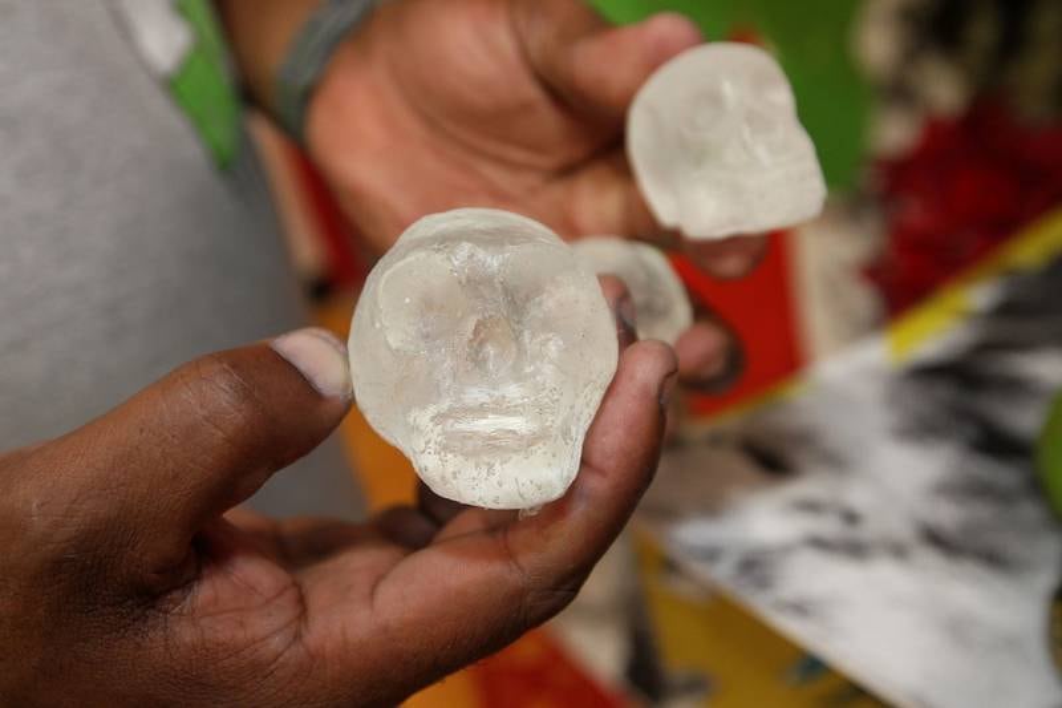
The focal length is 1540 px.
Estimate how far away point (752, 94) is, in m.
0.346
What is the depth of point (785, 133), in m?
0.345
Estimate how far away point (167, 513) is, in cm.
26.5
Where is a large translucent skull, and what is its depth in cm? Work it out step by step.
Pixel: (483, 355)
Edge pixels: (452, 211), (515, 506)
Span in pixels = √((515 − 452)² + (506 − 211)²) = 302 px
Actual span ≈ 5.6 cm
Distance = focal length × actual span / span in pixels = 1540 × 5.6 / 302 = 28.6 cm
